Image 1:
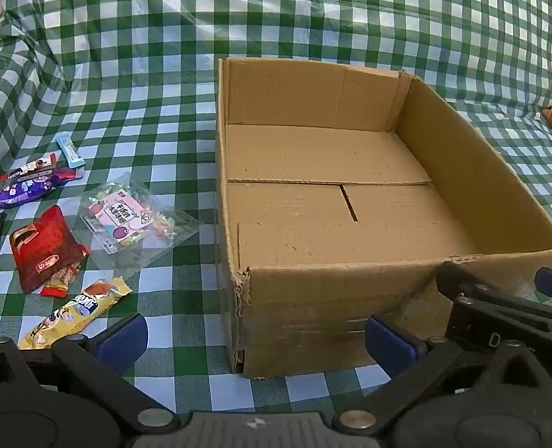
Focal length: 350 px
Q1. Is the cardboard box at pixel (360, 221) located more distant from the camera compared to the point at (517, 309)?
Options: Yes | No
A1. Yes

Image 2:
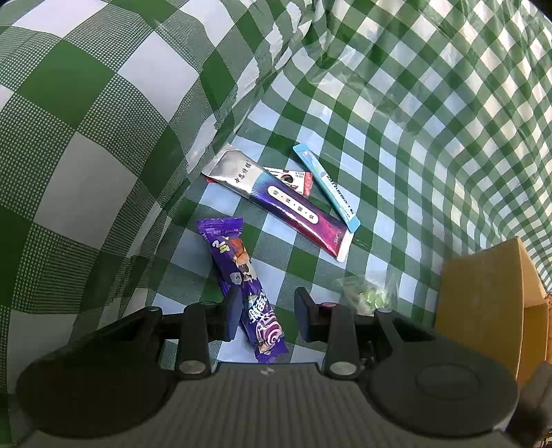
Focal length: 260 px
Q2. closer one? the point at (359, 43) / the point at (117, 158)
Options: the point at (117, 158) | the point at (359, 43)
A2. the point at (117, 158)

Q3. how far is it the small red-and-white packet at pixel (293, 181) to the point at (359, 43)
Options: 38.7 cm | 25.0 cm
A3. 25.0 cm

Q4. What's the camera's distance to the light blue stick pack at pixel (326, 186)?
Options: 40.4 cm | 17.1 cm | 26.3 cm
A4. 26.3 cm

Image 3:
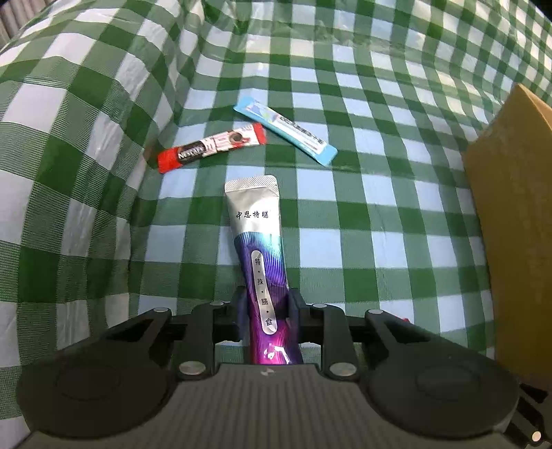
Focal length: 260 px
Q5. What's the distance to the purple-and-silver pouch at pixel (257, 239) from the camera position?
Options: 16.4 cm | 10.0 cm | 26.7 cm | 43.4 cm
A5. 16.4 cm

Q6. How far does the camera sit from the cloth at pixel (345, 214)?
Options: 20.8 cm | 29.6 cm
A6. 20.8 cm

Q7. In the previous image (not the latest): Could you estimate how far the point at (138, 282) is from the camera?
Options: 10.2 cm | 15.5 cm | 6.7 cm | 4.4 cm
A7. 15.5 cm

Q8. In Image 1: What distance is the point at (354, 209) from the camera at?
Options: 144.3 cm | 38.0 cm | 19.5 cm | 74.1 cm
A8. 38.0 cm

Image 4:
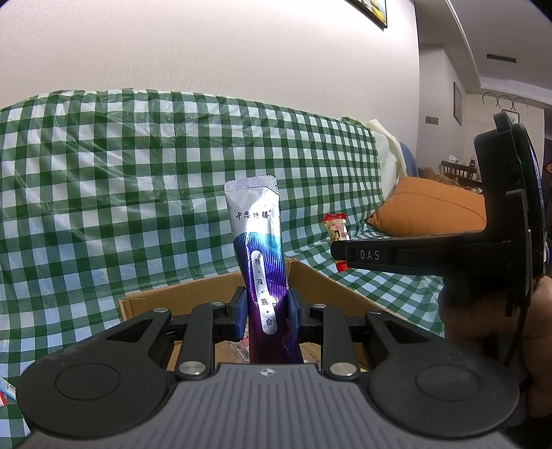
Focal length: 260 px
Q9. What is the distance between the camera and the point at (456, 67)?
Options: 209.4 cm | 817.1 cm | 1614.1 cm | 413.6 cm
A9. 209.4 cm

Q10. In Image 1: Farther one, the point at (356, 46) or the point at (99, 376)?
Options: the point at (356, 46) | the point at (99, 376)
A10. the point at (356, 46)

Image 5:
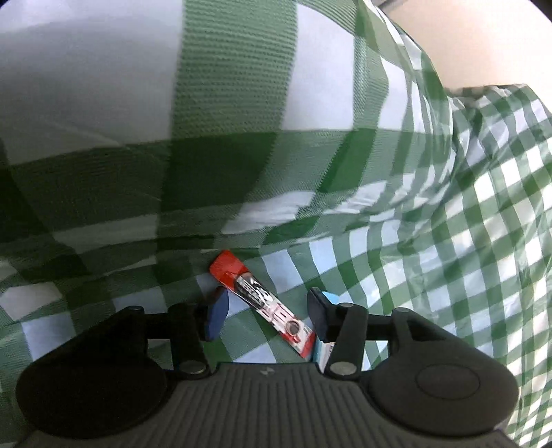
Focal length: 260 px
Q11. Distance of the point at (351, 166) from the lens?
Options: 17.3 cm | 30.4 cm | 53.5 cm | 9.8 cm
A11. 9.8 cm

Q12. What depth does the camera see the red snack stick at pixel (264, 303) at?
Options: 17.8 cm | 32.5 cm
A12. 17.8 cm

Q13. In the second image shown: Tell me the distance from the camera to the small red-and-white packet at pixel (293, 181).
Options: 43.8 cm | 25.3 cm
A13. 25.3 cm

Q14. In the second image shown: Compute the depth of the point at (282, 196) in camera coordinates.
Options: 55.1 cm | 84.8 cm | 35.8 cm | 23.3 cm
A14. 23.3 cm

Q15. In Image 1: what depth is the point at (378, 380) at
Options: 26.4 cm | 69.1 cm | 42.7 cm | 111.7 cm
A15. 26.4 cm

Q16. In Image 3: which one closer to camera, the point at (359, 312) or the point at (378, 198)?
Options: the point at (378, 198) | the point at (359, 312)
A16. the point at (359, 312)

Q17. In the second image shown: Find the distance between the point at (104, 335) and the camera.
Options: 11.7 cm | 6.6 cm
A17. 6.6 cm

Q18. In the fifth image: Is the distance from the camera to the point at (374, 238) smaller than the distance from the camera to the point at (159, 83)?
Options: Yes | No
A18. No

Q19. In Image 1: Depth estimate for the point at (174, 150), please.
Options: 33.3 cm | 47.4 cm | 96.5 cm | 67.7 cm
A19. 47.4 cm

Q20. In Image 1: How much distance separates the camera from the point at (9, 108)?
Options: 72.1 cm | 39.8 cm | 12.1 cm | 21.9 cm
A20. 39.8 cm

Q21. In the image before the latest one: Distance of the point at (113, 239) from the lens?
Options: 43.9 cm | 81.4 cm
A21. 43.9 cm

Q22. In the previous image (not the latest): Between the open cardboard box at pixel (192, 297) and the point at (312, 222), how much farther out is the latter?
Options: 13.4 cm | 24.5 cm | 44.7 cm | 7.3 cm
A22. 44.7 cm

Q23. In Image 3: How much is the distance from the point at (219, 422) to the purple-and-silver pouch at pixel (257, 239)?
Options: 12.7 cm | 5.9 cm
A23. 12.7 cm

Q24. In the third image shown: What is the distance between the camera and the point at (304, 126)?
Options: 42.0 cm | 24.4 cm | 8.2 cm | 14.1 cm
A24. 24.4 cm

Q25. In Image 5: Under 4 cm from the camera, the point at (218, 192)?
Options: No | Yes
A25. No

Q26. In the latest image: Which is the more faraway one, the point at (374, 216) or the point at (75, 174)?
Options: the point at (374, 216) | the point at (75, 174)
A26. the point at (374, 216)

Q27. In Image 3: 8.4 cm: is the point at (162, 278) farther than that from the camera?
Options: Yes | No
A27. Yes

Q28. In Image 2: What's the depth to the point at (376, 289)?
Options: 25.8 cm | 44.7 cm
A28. 25.8 cm

